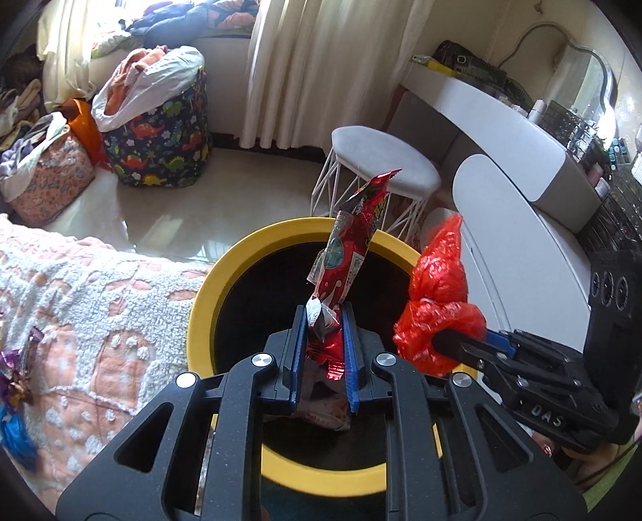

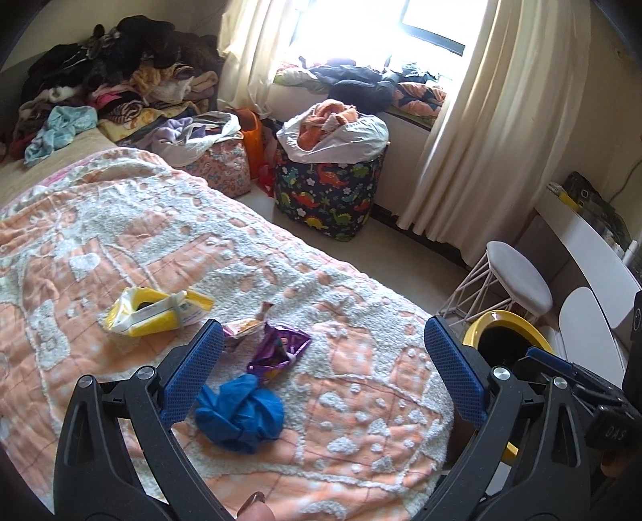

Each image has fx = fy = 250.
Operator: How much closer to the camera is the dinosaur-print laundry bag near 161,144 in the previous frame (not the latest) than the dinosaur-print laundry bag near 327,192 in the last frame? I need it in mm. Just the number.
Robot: 328
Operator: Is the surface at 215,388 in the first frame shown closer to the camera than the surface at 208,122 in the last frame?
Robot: yes
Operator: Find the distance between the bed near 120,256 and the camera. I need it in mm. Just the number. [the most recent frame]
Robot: 240
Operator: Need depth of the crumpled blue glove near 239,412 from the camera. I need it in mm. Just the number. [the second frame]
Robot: 148
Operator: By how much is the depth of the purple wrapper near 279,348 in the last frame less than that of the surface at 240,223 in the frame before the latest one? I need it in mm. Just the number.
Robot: 746
